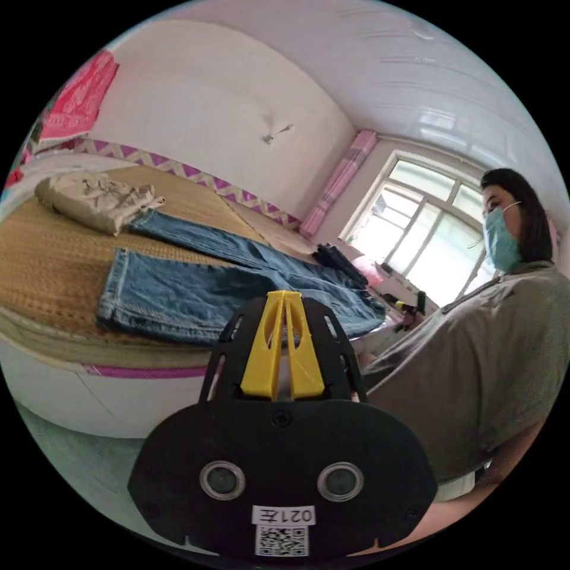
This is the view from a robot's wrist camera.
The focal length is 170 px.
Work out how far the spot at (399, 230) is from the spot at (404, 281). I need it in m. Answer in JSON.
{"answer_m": 0.88}
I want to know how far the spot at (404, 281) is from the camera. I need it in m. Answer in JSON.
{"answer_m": 2.13}
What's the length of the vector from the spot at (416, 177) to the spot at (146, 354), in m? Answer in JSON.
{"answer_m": 3.82}
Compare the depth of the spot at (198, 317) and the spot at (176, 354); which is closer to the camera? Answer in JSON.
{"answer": "spot at (176, 354)"}
